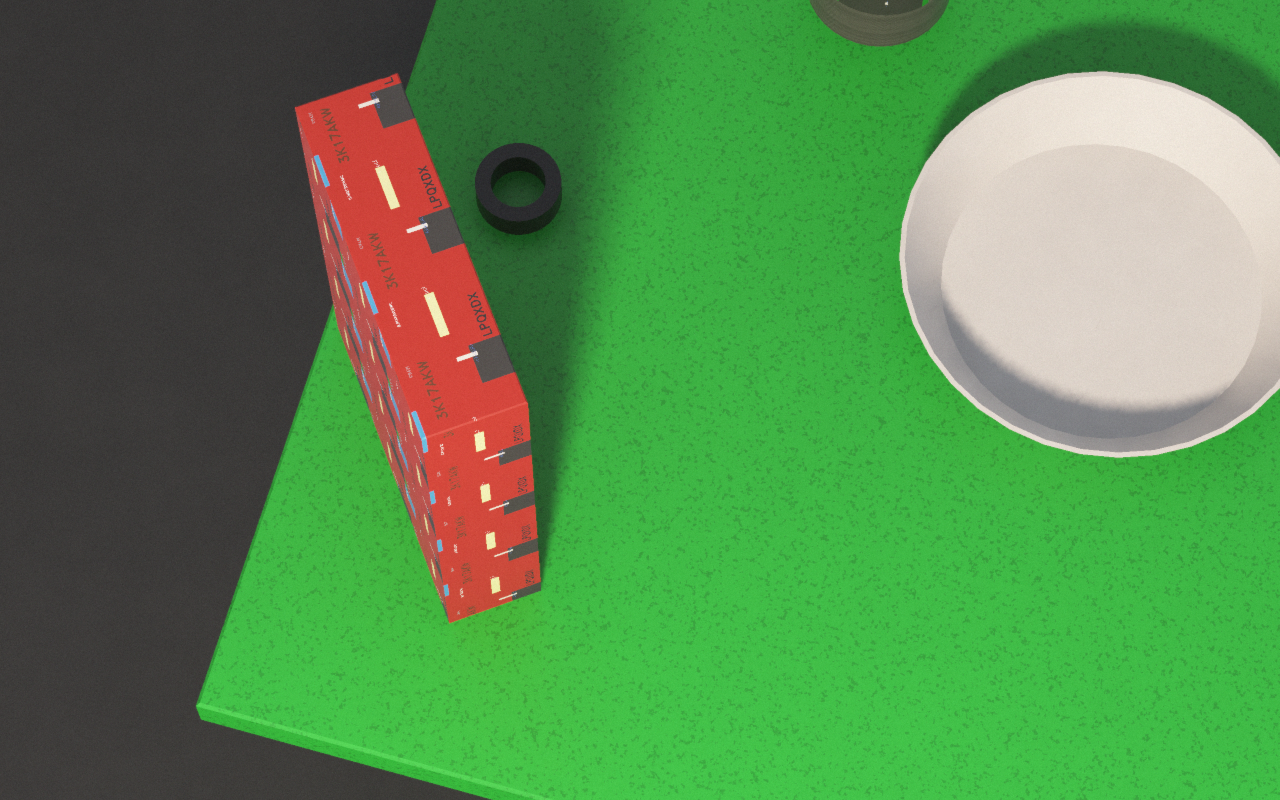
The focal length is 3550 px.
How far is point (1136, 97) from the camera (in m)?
2.068
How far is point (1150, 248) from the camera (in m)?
2.066
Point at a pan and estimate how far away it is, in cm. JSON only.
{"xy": [1100, 263], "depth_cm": 206.2}
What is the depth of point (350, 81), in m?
3.089
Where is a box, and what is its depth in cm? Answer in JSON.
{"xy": [424, 346], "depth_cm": 173.5}
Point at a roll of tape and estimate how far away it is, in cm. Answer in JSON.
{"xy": [514, 162], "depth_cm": 207.6}
